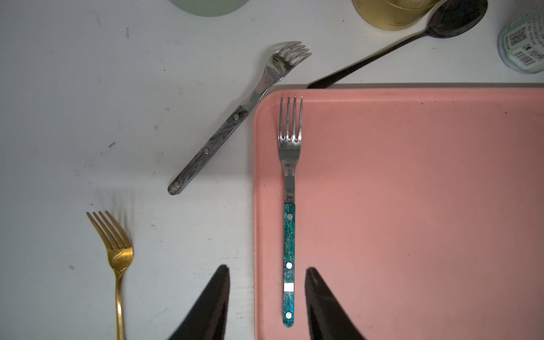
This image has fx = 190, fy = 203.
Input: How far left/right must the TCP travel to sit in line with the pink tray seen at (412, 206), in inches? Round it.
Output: 6 in to the right, approximately.
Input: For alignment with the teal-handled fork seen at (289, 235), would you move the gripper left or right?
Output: For the teal-handled fork seen at (289, 235), it's right.
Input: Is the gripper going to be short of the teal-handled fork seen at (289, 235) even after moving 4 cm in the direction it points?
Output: Yes
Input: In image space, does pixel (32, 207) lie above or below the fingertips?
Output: In the picture, pixel (32, 207) is above the fingertips.
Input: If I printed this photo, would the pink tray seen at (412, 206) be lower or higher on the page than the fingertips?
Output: In the photo, the pink tray seen at (412, 206) appears higher than the fingertips.
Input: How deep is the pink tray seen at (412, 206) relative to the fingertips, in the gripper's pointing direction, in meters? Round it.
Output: It's 0.10 m.
